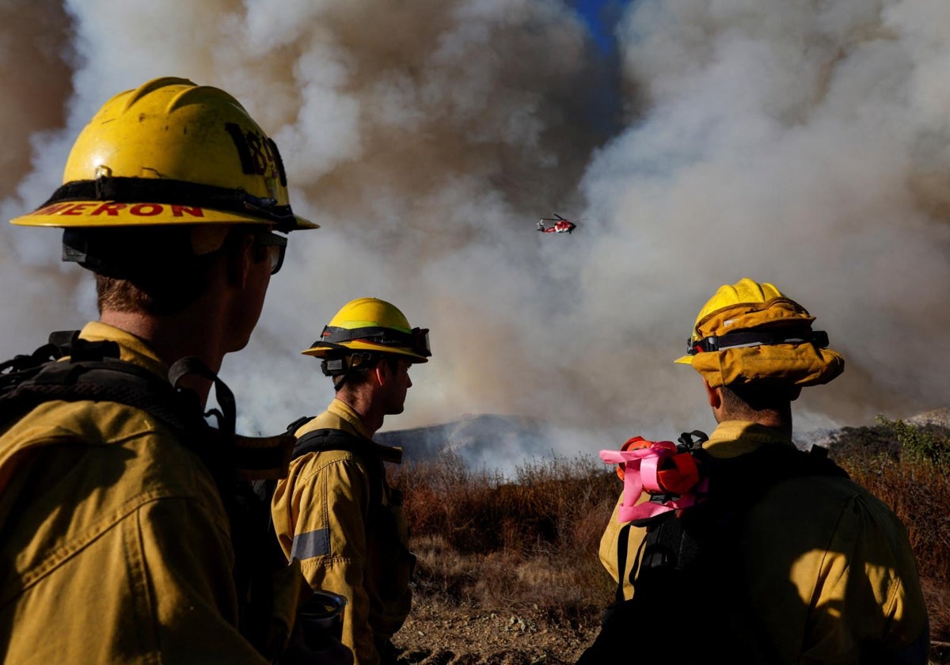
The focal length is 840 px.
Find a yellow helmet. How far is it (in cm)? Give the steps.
Pixel: (170, 165)
Opposite edges: (13, 219), (279, 160)
Size in the image = sqrt((279 - 13)**2 + (219 - 160)**2) = 272 px
Actual size ~ 27.0 cm
Distance = focal length * actual size / size in the image = 840 * 27.0 / 272 = 83.4 cm
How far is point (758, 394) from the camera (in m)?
1.046
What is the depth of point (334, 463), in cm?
120.8
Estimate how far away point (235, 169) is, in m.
0.856
